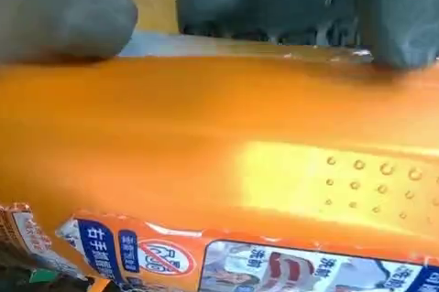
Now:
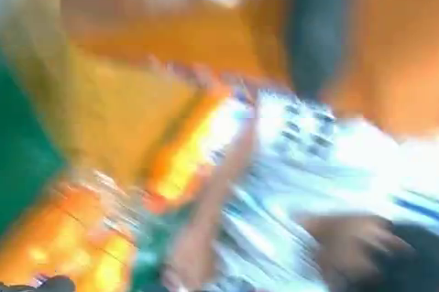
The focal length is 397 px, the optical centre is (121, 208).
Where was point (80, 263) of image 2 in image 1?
out of view
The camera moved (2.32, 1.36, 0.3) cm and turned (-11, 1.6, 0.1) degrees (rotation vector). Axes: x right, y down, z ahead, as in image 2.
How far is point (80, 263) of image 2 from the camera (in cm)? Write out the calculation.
Same point in image 1: out of view, so can't triangulate
Depth by eye ≈ 39.7 cm
